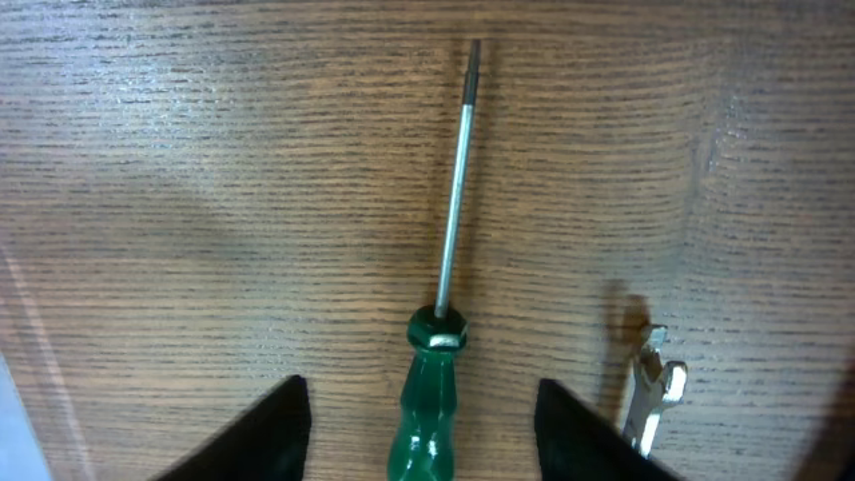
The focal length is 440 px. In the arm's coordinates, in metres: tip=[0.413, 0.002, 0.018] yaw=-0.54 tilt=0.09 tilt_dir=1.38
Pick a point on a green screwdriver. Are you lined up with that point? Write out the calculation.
Green screwdriver: at (422, 449)
Where the gripper would land: (425, 355)
Error right in the picture ≈ 0.000 m
Error up in the picture ≈ -0.025 m
Picture right, in the arm's axes = (cos(yaw), sin(yaw)) = (cos(-0.54), sin(-0.54)) = (0.858, -0.514)
Picture up, in the arm's axes = (-sin(yaw), cos(yaw)) = (0.514, 0.858)
Move = error right × picture right + error up × picture up = 0.000 × (0.858, -0.514) + (-0.025) × (0.514, 0.858) = (-0.013, -0.021) m
New position = tip + move = (0.413, 0.002) + (-0.013, -0.021) = (0.400, -0.019) m
Length of the move = √((-0.013)² + (-0.021)²) = 0.025 m
Lined up (within 0.02 m)? 0.025 ≥ 0.02, so no
